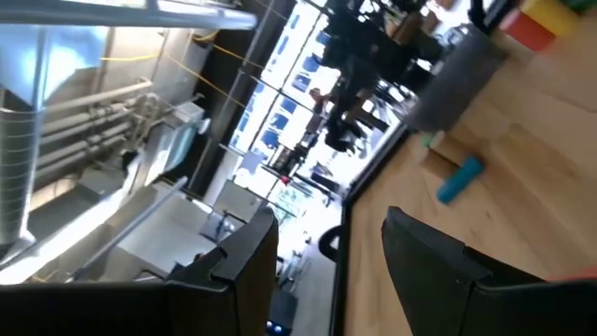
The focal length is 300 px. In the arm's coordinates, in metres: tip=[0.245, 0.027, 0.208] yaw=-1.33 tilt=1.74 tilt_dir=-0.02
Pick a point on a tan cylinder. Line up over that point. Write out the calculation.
Tan cylinder: at (446, 146)
Spot straight below the gripper: below the image
Offset right in the image ≈ 0.139 m
Offset up in the image ≈ 0.315 m
Image right, in the arm's axes = (cos(yaw), sin(yaw)) = (cos(-1.33), sin(-1.33)) = (0.238, -0.971)
Image up, in the arm's axes = (-sin(yaw), cos(yaw)) = (0.971, 0.238)
Move = offset right · image right + offset up · image up = 0.139 · (0.238, -0.971) + 0.315 · (0.971, 0.238) = (0.339, -0.060) m
Goal = tip + move = (0.245, 0.027) + (0.339, -0.060) = (0.584, -0.033) m
Distance to move = √(0.339² + (-0.060)²) = 0.344 m
Lined up to begin with (within 0.02 m)? 0.344 ≥ 0.02, so no
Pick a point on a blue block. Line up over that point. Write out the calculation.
Blue block: at (454, 185)
Spot straight below the gripper: below the image
Offset right in the image ≈ 0.094 m
Offset up in the image ≈ 0.287 m
Image right, in the arm's axes = (cos(yaw), sin(yaw)) = (cos(-1.33), sin(-1.33)) = (0.238, -0.971)
Image up, in the arm's axes = (-sin(yaw), cos(yaw)) = (0.971, 0.238)
Move = offset right · image right + offset up · image up = 0.094 · (0.238, -0.971) + 0.287 · (0.971, 0.238) = (0.301, -0.023) m
Goal = tip + move = (0.245, 0.027) + (0.301, -0.023) = (0.546, 0.004) m
Distance to move = √(0.301² + (-0.023)²) = 0.302 m
Lined up to begin with (within 0.02 m)? 0.302 ≥ 0.02, so no
